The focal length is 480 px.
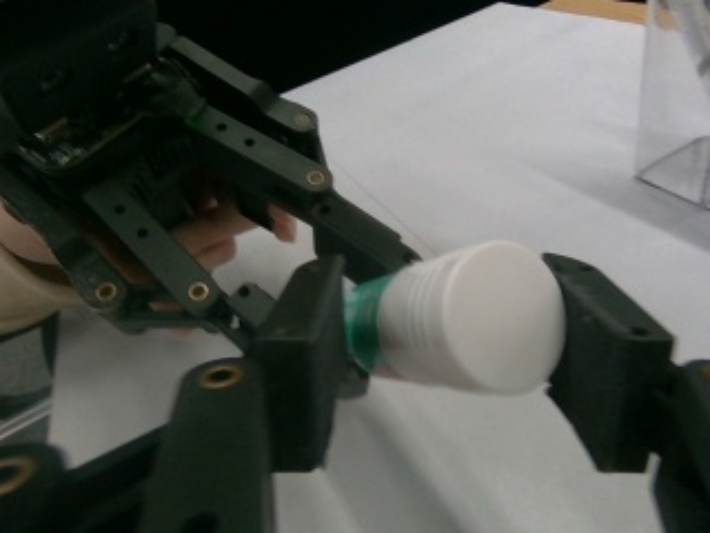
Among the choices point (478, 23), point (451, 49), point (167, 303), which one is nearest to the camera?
point (167, 303)

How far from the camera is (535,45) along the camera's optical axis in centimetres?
41.9

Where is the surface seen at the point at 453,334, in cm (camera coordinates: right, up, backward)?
(1.5, -1.0, -7.3)

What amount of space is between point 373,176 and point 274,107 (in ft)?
0.562

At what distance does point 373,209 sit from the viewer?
11.63 inches

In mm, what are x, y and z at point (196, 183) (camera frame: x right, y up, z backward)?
(-56, 30, -178)

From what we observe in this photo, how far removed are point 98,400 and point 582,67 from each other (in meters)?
0.391

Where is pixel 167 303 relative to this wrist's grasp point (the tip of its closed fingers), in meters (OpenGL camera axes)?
(-0.067, -0.003, -0.017)

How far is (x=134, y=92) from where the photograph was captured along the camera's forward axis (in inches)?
6.20

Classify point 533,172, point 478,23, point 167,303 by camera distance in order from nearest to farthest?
point 167,303 → point 533,172 → point 478,23

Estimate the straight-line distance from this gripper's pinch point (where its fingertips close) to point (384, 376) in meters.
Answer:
0.024

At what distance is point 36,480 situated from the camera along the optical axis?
0.173 feet

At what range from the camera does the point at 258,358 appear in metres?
0.070

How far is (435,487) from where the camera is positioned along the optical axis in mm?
160

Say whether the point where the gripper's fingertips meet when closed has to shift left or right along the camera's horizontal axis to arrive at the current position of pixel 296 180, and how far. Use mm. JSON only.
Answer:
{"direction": "left", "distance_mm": 36}

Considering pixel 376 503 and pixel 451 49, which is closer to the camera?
pixel 376 503

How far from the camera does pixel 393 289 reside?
0.346 feet

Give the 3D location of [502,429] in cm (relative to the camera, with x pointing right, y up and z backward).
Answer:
(5.3, -5.8, -16.8)

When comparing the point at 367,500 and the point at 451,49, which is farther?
the point at 451,49

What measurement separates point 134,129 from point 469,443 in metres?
0.150

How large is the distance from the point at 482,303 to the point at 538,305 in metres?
0.010

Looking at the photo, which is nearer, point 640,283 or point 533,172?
point 640,283

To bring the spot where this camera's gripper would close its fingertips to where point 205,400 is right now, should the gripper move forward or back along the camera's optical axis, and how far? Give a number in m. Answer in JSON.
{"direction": "back", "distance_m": 0.049}

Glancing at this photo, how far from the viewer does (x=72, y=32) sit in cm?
13.3

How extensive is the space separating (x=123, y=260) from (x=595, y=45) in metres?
0.405

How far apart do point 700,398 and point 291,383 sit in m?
0.054

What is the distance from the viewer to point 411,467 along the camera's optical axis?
0.168m
